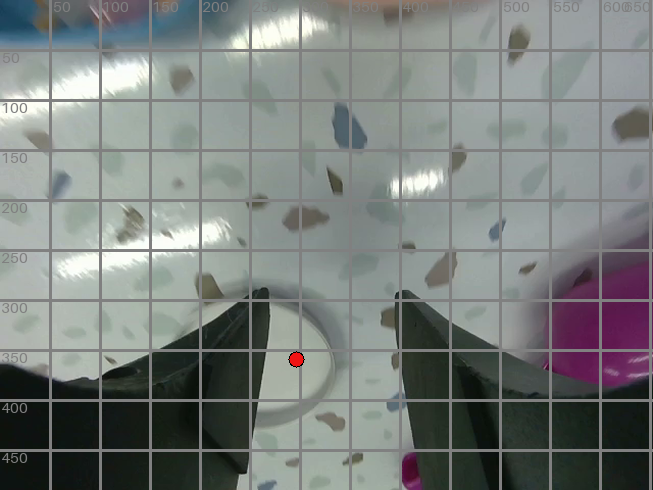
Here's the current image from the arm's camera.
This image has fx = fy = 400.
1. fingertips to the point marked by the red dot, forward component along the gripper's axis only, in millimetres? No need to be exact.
Around 12 millimetres
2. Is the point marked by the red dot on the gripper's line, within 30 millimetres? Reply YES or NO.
NO
